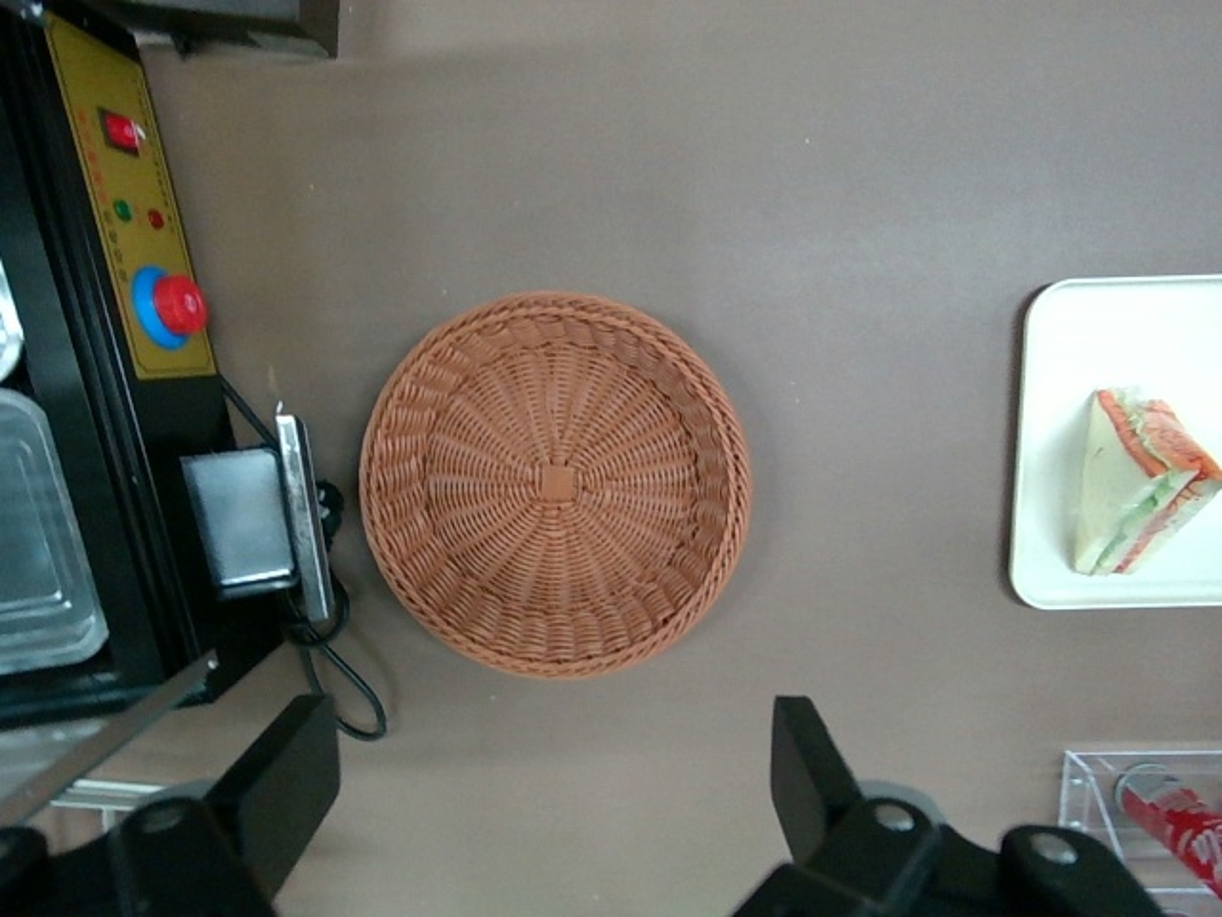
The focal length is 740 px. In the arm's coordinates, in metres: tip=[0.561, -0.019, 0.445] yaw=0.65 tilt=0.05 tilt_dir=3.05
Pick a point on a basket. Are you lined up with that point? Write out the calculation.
Basket: pixel (558, 472)
Spot straight below the gripper: (615, 462)
Gap right in the image ≈ -0.045 m
Gap up in the image ≈ -0.008 m
Image right, in the arm's axes = (cos(yaw), sin(yaw)) = (cos(0.65), sin(0.65)) = (0.796, 0.605)
Image up, in the arm's axes = (-sin(yaw), cos(yaw)) = (-0.605, 0.796)
Move = gap right × image right + gap up × image up = -0.045 × (0.796, 0.605) + (-0.008) × (-0.605, 0.796) = (-0.031, -0.034) m
New position = tip + move = (0.561, -0.019) + (-0.031, -0.034) = (0.530, -0.053) m
Length of the move = √((-0.031)² + (-0.034)²) = 0.046 m
Lined up (within 0.02 m)? 0.046 ≥ 0.02, so no
